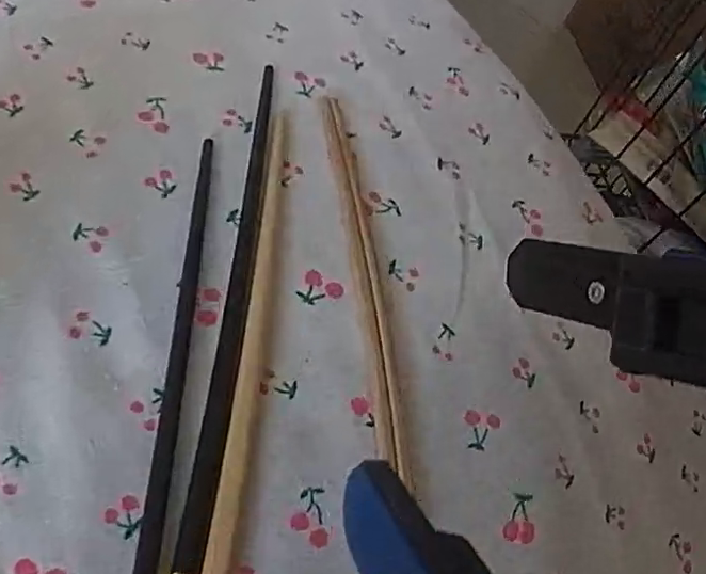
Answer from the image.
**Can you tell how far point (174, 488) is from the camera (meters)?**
about 0.173 meters

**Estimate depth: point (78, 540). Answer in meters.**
about 0.155 meters

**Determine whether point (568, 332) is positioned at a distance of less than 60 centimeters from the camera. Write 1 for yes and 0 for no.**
1

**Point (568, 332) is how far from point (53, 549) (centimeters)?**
about 20.4 centimeters

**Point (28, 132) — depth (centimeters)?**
about 20.7 centimeters

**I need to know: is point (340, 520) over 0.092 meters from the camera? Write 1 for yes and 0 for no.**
1

